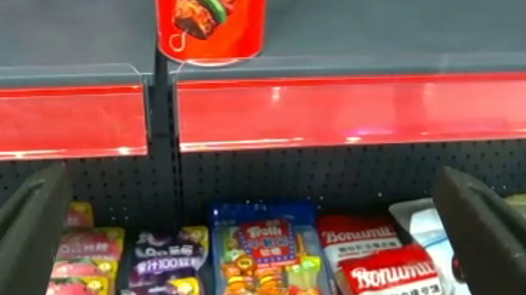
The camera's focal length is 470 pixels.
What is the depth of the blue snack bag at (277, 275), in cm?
63.8
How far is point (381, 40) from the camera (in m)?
0.296
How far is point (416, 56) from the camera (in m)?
0.272
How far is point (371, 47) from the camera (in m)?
0.288
